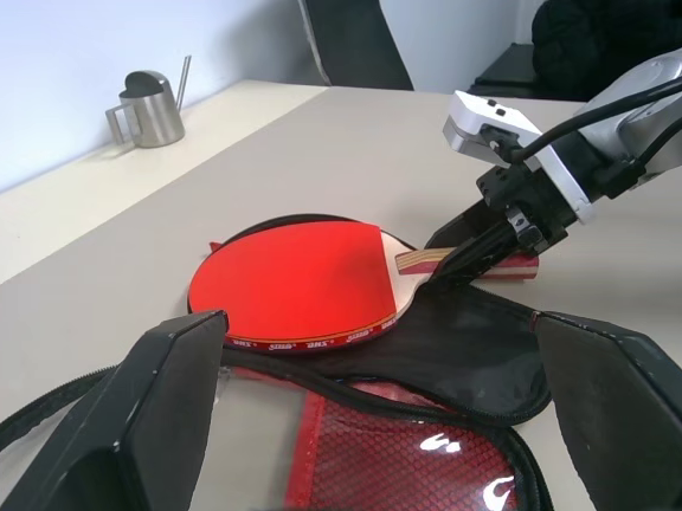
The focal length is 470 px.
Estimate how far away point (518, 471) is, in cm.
21.8
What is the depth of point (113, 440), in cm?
5.9
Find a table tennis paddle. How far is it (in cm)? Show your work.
Location: (323, 284)
Opposite edges: (188, 293), (427, 279)
Apparent size = sqrt((427 - 188)^2 + (293 - 279)^2) = 239 px
Actual size: about 16.8 cm
Distance from the camera = focal length * actual size / apparent size = 470 * 16.8 / 239 = 33.0 cm
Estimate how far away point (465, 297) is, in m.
0.313
